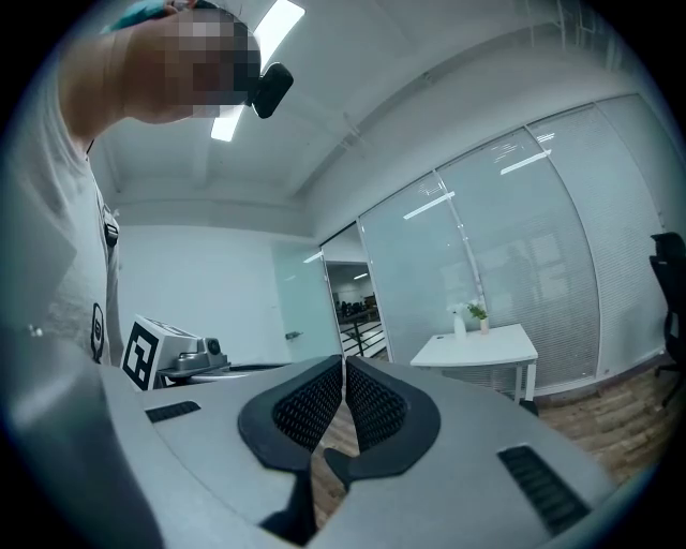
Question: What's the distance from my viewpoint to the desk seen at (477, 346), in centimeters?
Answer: Looks like 85.6 centimeters.

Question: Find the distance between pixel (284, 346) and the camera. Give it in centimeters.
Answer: About 179.0 centimeters from the camera.

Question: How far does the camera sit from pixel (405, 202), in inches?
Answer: About 62.8 inches.

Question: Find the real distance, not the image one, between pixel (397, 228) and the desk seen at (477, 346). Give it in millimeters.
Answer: Straight line: 1329 millimeters.

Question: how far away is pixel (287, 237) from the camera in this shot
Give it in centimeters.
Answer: I'd say 226.7 centimeters.

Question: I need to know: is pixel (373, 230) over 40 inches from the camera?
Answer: yes

